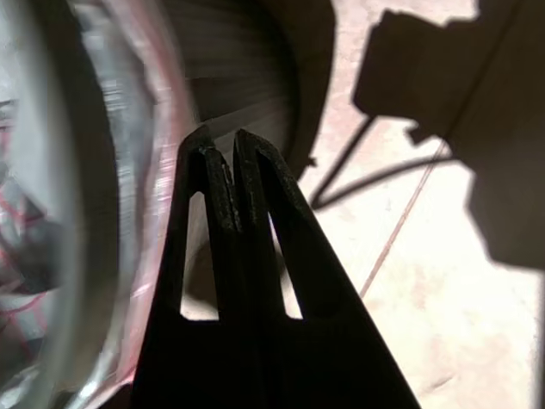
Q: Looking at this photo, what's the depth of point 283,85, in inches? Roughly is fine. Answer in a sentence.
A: Its depth is about 15 inches.
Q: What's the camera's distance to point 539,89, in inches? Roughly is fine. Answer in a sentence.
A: It's about 14 inches away.
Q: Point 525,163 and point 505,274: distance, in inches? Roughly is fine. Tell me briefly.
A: Just about 3 inches.
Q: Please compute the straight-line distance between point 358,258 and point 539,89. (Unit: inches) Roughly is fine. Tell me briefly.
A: Estimated: 6 inches.
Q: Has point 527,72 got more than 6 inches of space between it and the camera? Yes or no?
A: yes
